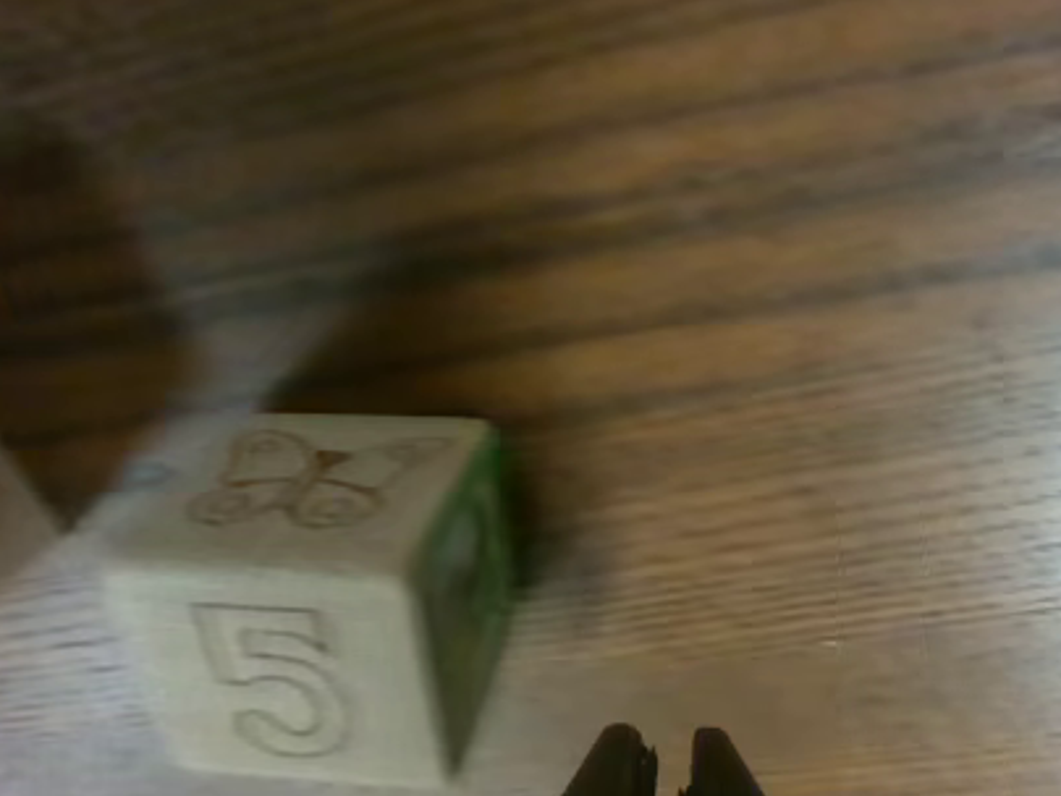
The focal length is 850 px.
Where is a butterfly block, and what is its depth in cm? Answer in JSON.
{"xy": [310, 564], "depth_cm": 7.6}
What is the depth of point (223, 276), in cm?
9.6
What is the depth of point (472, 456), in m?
0.094
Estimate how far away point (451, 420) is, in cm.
10.1
